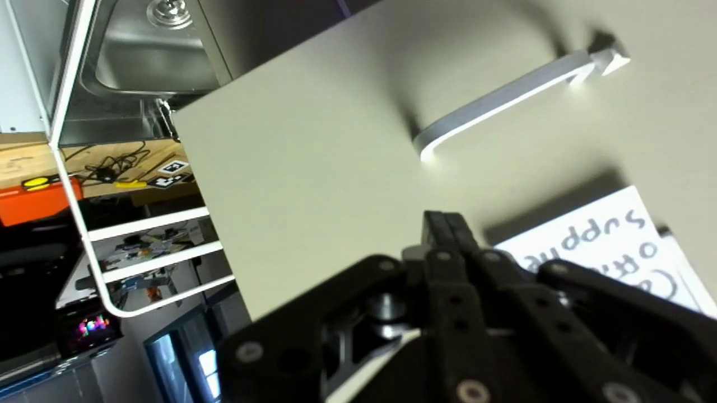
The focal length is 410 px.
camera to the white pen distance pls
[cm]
Not visible
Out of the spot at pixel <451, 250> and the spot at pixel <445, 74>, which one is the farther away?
The spot at pixel <445, 74>
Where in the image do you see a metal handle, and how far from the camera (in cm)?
<498, 97>, 18.5 cm
